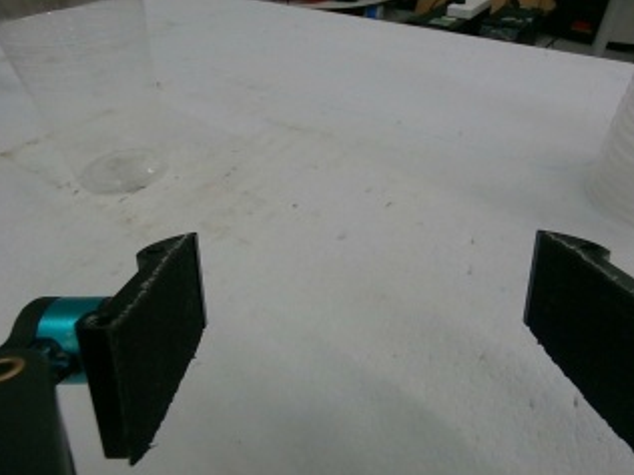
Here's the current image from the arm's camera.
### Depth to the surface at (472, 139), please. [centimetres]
25.1 centimetres.

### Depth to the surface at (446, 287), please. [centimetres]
16.5 centimetres.

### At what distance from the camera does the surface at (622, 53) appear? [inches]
59.3 inches.

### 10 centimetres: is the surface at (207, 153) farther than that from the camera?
Yes.

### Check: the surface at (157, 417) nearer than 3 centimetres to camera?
No.

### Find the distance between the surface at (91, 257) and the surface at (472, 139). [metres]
0.207 metres.

